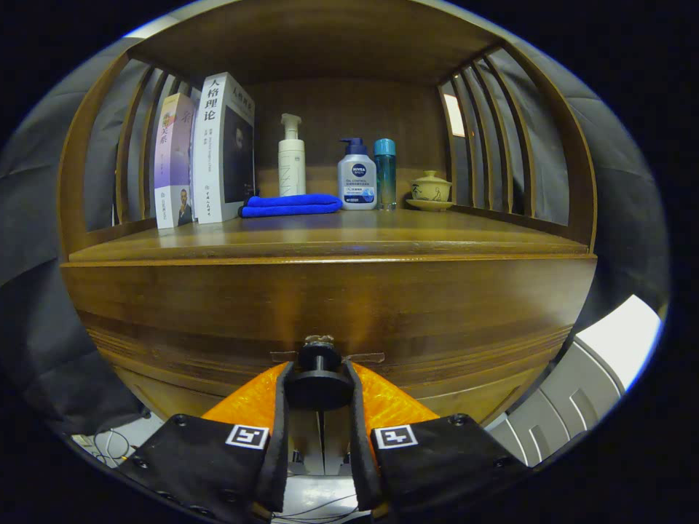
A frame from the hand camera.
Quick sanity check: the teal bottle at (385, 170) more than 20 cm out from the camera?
yes
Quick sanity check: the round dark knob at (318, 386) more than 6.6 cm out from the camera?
yes
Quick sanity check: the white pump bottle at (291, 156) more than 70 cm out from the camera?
no
